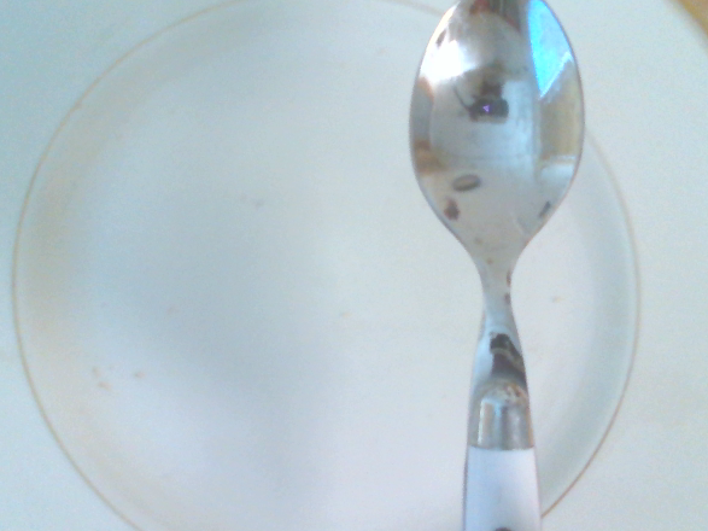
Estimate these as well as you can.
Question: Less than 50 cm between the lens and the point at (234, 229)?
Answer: Yes.

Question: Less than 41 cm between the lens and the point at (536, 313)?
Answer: Yes.

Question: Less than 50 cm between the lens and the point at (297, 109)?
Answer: Yes.

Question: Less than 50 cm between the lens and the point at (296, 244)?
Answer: Yes.

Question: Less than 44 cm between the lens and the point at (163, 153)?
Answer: Yes.

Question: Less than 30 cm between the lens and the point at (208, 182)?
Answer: Yes.

